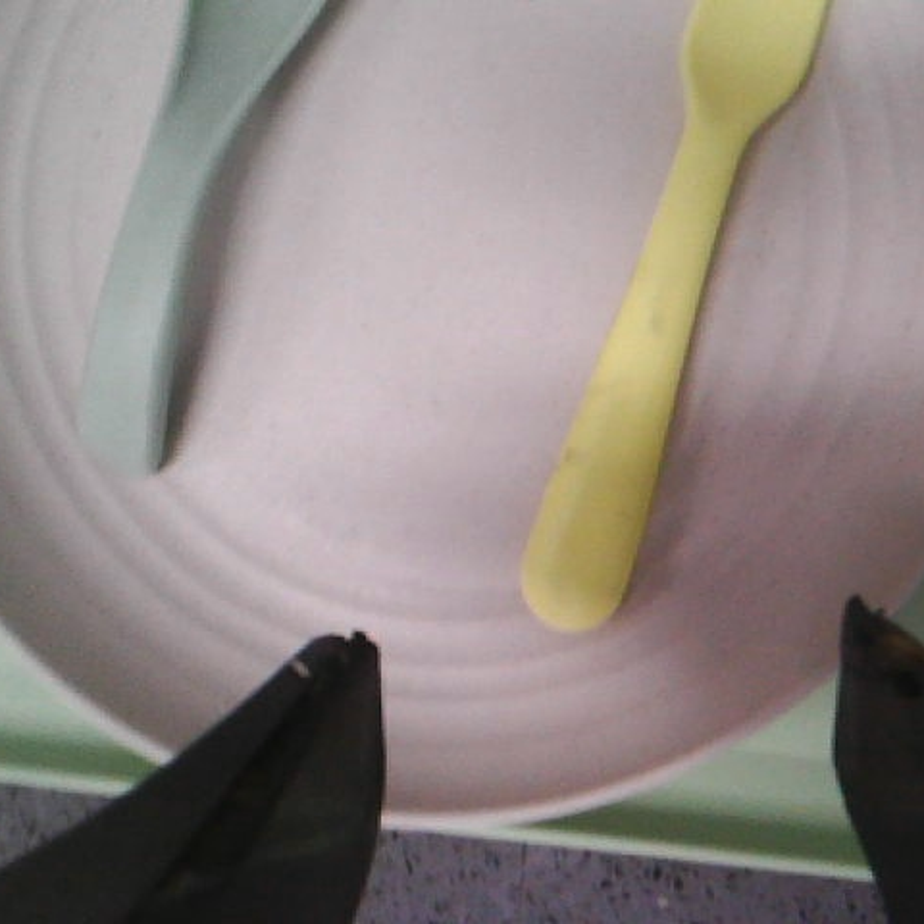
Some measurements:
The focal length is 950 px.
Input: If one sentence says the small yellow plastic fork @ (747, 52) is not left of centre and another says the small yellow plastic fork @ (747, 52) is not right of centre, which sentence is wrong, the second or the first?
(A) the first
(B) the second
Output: B
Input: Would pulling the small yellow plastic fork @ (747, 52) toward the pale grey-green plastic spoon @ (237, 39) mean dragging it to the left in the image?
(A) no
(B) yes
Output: B
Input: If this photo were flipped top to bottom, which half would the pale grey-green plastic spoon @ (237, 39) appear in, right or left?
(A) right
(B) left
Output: B
